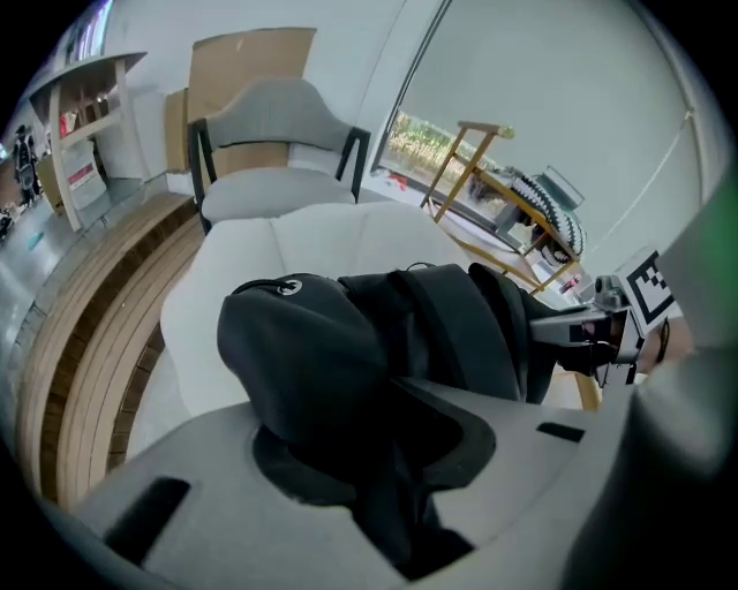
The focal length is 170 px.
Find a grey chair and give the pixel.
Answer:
(278, 126)

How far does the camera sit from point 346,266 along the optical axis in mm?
470

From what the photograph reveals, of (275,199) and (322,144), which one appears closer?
(275,199)

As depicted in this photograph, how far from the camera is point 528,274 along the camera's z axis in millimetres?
593

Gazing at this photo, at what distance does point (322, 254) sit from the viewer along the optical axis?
421 millimetres

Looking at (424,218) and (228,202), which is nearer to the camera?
(228,202)

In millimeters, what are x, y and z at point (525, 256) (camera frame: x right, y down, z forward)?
(856, -202, 743)

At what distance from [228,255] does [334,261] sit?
0.249m

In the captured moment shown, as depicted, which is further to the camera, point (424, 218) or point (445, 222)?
point (445, 222)

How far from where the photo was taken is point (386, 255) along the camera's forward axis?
1.508 feet

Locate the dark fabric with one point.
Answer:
(334, 358)

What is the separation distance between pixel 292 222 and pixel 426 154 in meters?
0.815

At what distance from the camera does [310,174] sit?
19.97 inches

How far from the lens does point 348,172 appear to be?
24.34 inches

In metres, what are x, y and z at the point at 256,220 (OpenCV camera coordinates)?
(-0.239, -0.158, 0.323)

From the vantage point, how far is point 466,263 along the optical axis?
48.0cm

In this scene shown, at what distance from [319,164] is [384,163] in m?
0.376

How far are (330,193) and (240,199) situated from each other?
9.11 inches

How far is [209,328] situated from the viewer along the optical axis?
0.282 metres
